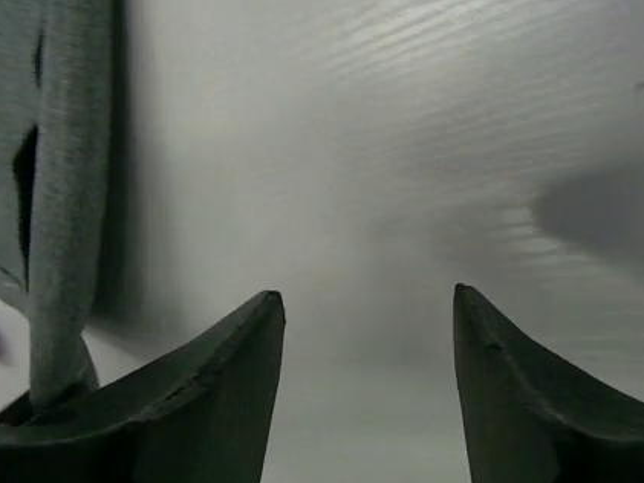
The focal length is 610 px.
I'm trying to figure out how much farther back pixel column 279, row 390 is than pixel column 448, row 45. Any idea? It's 11.6 cm deeper.
Out of pixel column 452, row 17 and pixel column 318, row 81, which is closer in? Pixel column 452, row 17 is closer.
distance pixel column 522, row 127 and pixel column 416, row 34 Best guess: 3.7 cm.
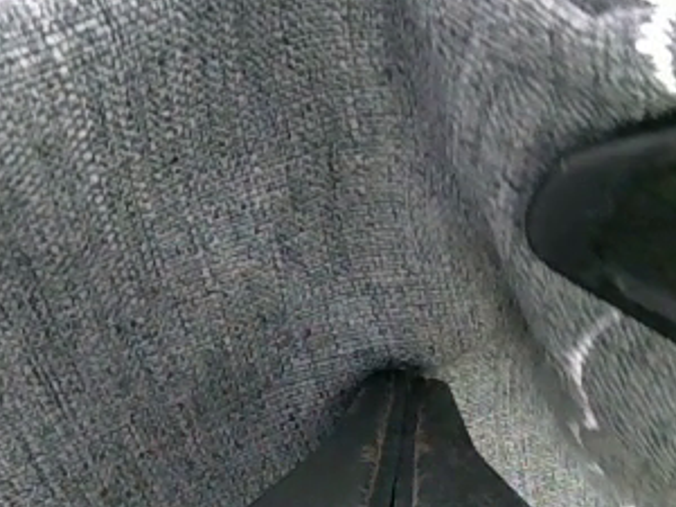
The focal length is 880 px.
I'm trying to figure out how much farther back pixel column 359, row 325 is than pixel column 345, row 481. Any idea? It's 3.3 cm deeper.
Out of pixel column 269, row 100 and pixel column 469, row 388, which is closer in? Pixel column 269, row 100 is closer.
distance pixel column 194, row 181 and pixel column 183, row 325 Best guess: 1.9 cm.
